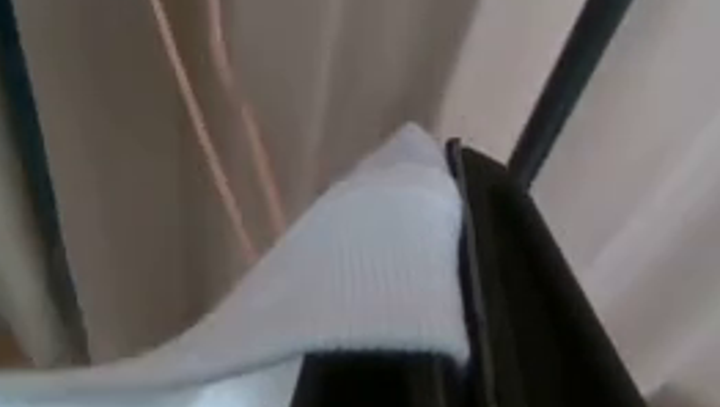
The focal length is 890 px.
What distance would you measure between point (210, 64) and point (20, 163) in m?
0.271

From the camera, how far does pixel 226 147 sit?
2.949 feet

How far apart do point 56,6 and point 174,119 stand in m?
0.217

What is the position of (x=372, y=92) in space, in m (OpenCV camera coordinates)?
(0.013, -0.103, 0.833)

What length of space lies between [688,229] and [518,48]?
0.359m

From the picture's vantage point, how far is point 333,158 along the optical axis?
3.118ft

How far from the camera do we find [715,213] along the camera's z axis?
93.2cm

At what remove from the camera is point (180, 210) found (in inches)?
42.03

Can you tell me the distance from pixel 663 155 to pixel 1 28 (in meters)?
0.603

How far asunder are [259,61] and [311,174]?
232 millimetres

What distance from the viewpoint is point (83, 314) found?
1149mm

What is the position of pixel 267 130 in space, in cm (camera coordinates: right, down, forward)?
(-8.8, -7.0, 87.2)

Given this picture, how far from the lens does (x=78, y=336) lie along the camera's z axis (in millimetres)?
1308

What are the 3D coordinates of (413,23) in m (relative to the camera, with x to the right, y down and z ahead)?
(0.045, -0.148, 0.740)

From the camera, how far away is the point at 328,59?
84.0cm

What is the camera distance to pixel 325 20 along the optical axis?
79.1 centimetres

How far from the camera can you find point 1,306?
4.140ft

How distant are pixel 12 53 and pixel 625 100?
1.827 ft
